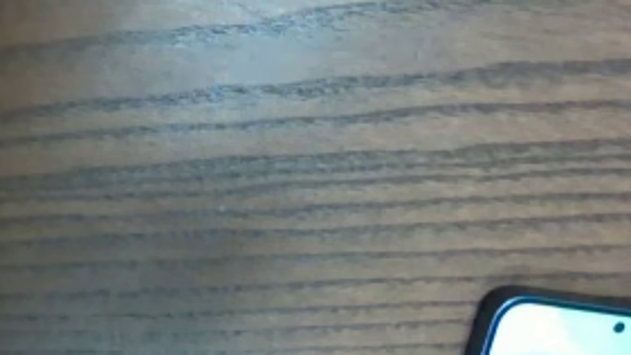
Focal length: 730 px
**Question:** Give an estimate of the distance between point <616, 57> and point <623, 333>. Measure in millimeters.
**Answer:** Approximately 78 mm.

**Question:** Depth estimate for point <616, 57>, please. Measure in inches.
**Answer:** That's 8.4 in.

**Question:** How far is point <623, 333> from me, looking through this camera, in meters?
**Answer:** The camera is 0.225 m from point <623, 333>.

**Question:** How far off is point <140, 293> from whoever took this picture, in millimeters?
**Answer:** It's 189 mm away.

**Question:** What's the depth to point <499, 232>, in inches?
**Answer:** Depth: 8.5 in.

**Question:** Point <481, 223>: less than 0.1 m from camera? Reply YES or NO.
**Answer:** NO.

